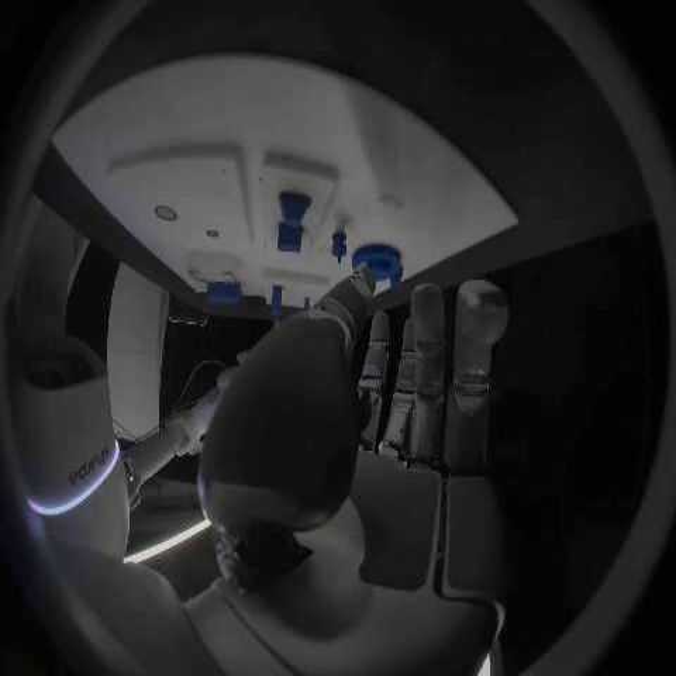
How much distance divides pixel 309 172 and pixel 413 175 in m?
0.073

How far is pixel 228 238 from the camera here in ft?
0.571

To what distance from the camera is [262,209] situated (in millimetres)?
139

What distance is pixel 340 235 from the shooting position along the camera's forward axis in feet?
0.553

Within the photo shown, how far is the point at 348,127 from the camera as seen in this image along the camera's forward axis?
0.085 m

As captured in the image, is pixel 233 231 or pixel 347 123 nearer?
pixel 347 123

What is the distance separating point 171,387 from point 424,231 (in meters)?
2.527

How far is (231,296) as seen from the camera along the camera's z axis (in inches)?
12.32

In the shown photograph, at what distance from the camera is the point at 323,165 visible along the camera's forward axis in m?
0.112

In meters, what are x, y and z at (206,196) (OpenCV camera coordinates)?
(-0.107, -0.090, 0.113)

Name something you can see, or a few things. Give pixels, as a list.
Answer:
- board (213,127)

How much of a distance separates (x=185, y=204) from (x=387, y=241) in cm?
20.2

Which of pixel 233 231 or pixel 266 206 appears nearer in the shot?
pixel 266 206

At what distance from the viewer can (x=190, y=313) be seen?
48.86 inches

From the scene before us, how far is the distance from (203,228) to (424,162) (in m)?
0.202

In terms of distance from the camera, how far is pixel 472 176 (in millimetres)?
101

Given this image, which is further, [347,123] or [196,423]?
[196,423]

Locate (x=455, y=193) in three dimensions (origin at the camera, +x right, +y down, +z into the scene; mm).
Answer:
(91, -92, 120)
